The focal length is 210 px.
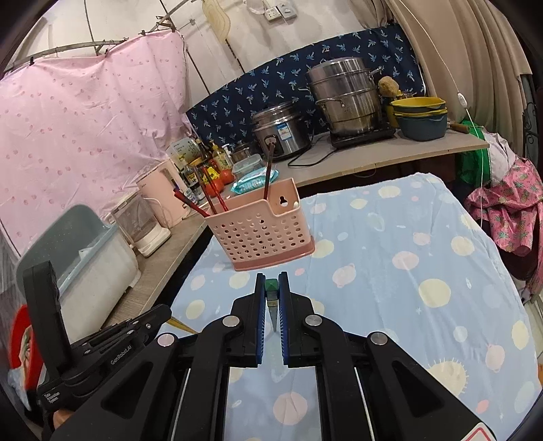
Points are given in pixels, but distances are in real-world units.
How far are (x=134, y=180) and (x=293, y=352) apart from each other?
3.429 ft

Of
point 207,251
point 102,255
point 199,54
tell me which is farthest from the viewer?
point 199,54

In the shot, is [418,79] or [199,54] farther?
[199,54]

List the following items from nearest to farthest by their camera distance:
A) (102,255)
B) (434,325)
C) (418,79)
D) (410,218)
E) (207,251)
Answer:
(434,325) < (410,218) < (102,255) < (207,251) < (418,79)

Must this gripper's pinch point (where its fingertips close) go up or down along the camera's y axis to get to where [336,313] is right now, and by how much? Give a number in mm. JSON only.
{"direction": "down", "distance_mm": 92}

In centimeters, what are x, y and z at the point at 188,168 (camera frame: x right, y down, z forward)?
(-45.9, -32.2, 105.0)

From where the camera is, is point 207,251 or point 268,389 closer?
point 268,389

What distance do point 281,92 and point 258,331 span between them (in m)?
1.23

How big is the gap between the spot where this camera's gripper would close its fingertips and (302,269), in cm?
27.2

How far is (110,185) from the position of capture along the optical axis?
69.3 centimetres

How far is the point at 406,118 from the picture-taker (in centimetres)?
56.5

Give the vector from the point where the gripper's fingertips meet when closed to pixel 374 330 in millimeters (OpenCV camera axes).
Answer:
(136, 102, 109)

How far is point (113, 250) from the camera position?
1.496ft

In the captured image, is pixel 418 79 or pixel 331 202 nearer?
pixel 331 202

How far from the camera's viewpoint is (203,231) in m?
0.68

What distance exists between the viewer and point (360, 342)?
0.07 metres

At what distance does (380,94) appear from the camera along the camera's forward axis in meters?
0.72

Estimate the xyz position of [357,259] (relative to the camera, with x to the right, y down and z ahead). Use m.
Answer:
(0.153, 0.056, 0.355)

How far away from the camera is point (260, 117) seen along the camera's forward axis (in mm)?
879

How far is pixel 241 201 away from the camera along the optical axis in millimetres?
435

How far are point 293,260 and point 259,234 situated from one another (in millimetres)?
89

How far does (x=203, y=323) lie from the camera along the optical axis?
36.9 centimetres

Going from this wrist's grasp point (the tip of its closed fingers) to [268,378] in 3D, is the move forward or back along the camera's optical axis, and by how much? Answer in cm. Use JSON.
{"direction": "forward", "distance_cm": 11.2}

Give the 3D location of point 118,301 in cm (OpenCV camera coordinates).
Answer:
(-46.6, 22.2, 48.2)

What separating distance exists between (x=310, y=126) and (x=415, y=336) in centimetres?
119.0

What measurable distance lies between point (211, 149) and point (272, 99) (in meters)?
0.47

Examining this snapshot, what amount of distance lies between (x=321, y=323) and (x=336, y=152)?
0.82m
